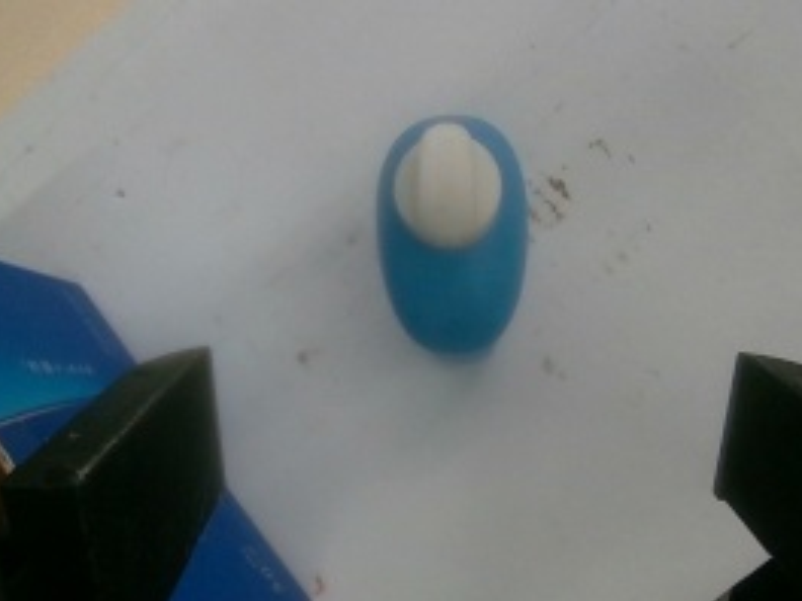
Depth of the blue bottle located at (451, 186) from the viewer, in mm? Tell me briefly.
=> The blue bottle located at (451, 186) sits 194 millimetres from the camera.
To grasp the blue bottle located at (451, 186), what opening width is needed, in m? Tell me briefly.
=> Edge to edge, the blue bottle located at (451, 186) spans 0.050 metres.
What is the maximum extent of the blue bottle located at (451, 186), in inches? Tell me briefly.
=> In real life, the blue bottle located at (451, 186) is about 3.2 inches long.
